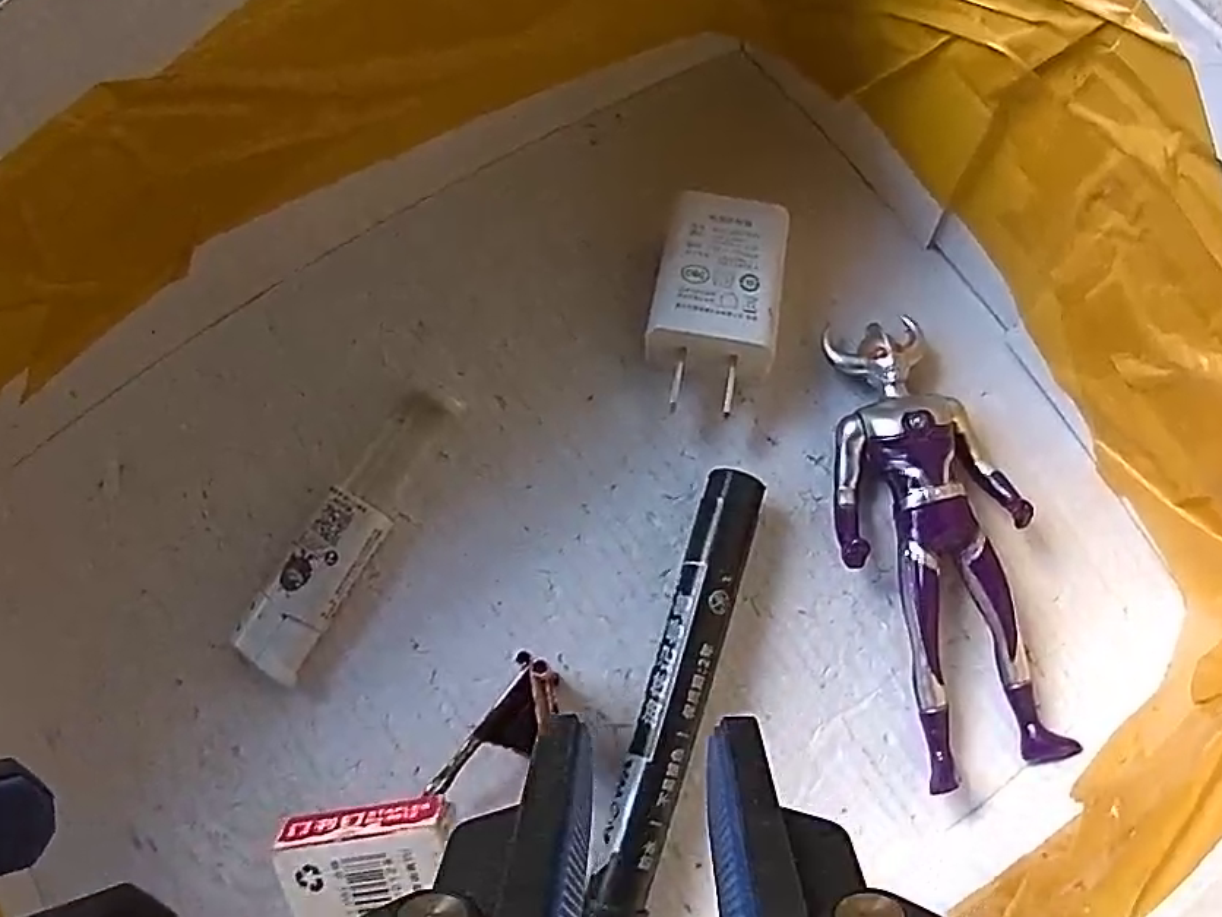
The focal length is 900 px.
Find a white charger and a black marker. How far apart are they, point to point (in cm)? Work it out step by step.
White charger: pixel (728, 247), depth ~ 21.2 cm
Black marker: pixel (696, 631), depth ~ 19.4 cm
Difference in the image plane ~ 9.1 cm
Depth difference = 21.2 - 19.4 = 1.8 cm
Straight-line distance = sqrt(difference in the image plane**2 + depth difference**2) = sqrt(9.1**2 + 1.8**2) = 9.3 cm
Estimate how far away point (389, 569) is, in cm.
20.9
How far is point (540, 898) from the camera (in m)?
0.082
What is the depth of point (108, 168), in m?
0.164
